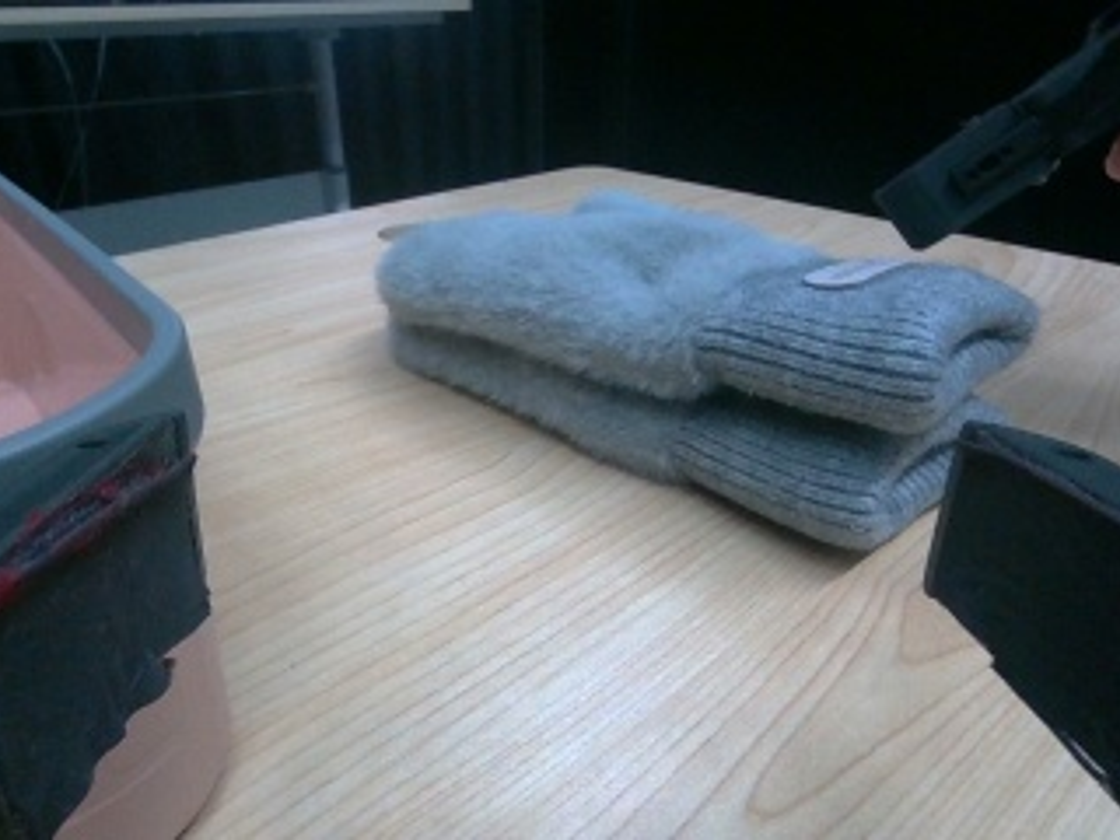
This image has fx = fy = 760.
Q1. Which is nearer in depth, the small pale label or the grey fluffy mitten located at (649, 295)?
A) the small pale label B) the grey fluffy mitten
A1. A

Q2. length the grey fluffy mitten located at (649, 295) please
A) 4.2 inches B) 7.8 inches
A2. B

